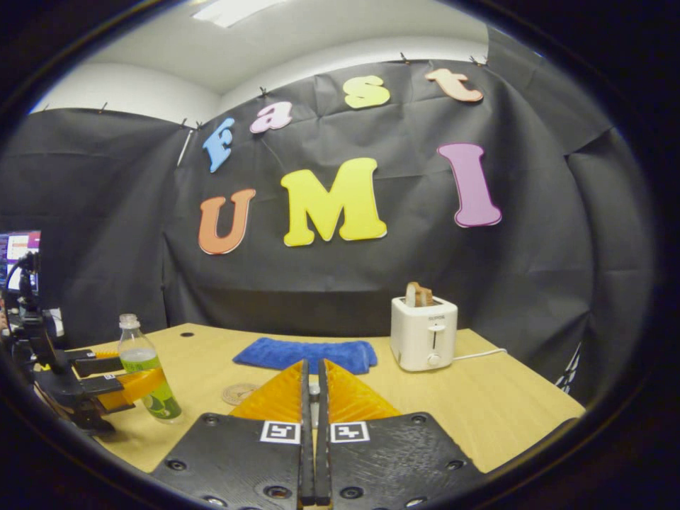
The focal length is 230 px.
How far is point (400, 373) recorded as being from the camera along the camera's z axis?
425 millimetres

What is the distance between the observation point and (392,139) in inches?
27.02

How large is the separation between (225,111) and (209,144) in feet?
1.14

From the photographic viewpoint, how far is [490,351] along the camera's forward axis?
0.43 meters

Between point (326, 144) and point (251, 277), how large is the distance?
630 millimetres

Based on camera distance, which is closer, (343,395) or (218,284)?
(343,395)

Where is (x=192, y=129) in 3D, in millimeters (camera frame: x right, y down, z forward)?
(-992, -1020, 1107)

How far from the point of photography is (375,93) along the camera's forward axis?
73.1 cm

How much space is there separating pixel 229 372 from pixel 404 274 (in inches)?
21.54

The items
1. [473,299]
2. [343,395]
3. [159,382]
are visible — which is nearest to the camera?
[343,395]

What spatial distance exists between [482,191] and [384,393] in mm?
632

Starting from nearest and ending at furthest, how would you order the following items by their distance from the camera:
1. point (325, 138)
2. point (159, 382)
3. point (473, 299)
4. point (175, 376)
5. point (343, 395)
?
point (343, 395) < point (159, 382) < point (175, 376) < point (473, 299) < point (325, 138)

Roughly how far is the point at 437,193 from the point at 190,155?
1.34 meters

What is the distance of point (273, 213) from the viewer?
78.6 centimetres

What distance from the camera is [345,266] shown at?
0.69 m

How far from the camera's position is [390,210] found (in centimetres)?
66.4

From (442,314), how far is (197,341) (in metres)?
0.73

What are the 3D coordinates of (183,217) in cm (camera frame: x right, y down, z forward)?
(-77.0, -21.7, 92.4)

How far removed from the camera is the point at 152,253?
2.749 ft

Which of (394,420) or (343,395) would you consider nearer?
(394,420)

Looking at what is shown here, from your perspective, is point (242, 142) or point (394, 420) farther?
point (242, 142)

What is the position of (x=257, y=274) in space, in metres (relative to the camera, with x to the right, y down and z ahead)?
(-0.289, 0.078, 0.762)

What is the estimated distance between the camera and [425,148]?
2.094 feet
